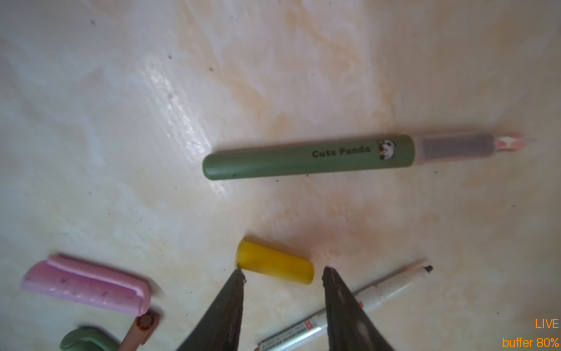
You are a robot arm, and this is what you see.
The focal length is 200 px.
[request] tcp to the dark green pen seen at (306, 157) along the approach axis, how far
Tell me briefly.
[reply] Estimated 0.006 metres.
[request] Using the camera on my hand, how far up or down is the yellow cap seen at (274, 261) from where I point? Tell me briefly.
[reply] 0.002 metres up in the wrist view.
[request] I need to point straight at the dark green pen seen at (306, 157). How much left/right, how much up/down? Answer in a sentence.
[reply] Move 0.010 metres to the right and 0.057 metres up to align with the dark green pen seen at (306, 157).
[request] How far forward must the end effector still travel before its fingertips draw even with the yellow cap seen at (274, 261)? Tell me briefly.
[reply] Estimated 0.008 metres.
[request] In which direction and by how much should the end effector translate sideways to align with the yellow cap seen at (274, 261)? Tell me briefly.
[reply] It comes to 0.003 metres to the left.
